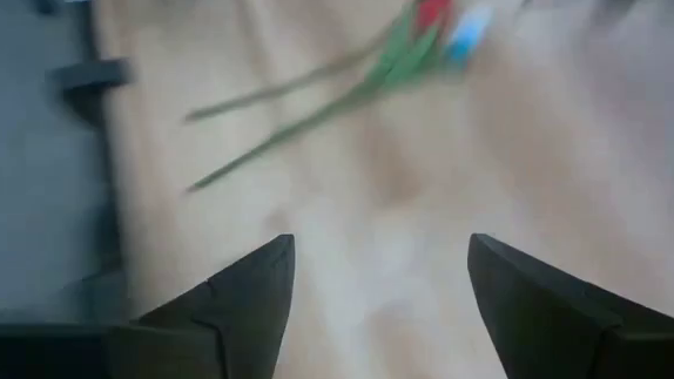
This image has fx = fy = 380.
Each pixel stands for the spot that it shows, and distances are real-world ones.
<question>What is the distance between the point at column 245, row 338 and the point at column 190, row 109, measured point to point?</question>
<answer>roughly 31.2 cm</answer>
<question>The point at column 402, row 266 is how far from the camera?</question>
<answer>It's 30.8 cm away.</answer>
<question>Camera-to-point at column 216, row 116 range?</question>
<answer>About 34.3 cm from the camera.</answer>
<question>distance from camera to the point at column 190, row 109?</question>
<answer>The depth is 34.3 cm.</answer>
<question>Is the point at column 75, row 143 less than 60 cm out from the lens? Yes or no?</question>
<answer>yes</answer>
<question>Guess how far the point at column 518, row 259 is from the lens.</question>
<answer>About 8.6 cm from the camera.</answer>
